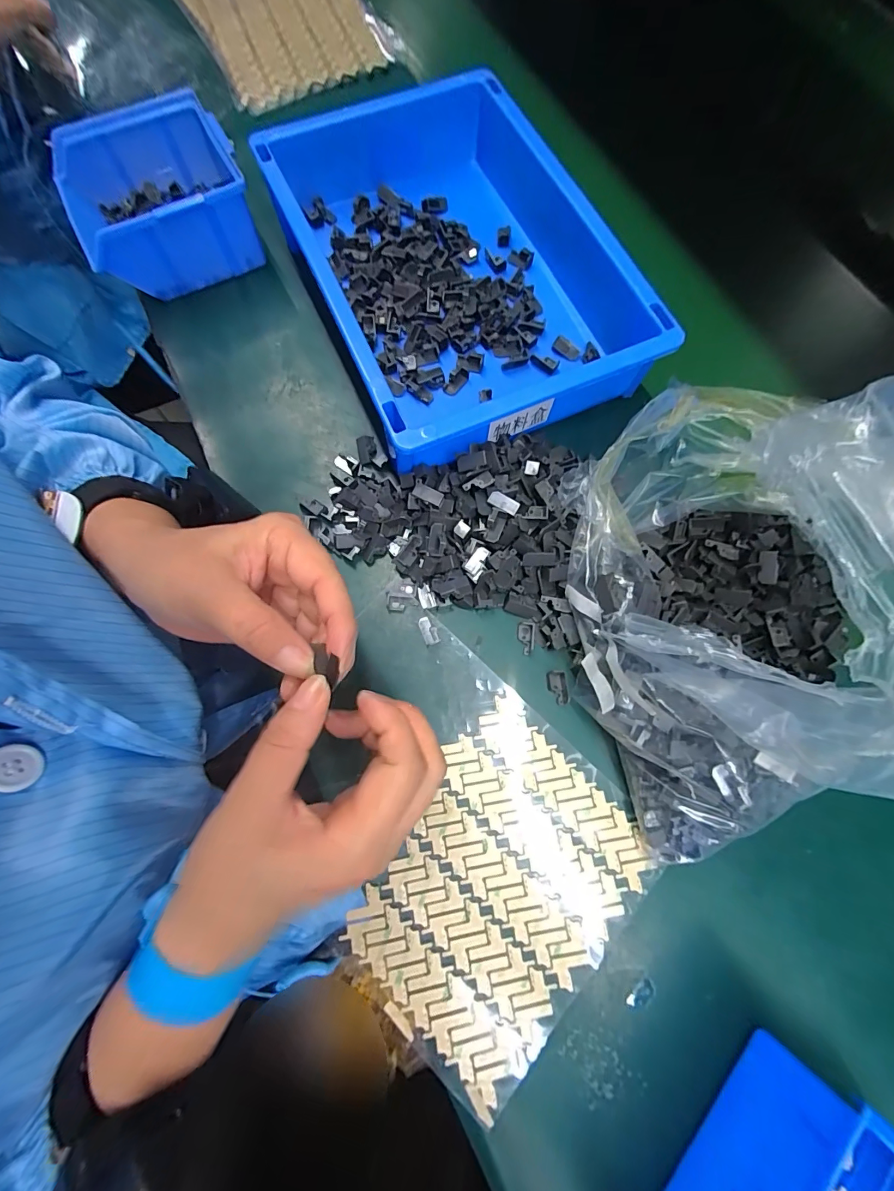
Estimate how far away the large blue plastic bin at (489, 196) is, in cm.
34.0
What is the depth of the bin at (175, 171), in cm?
35.8
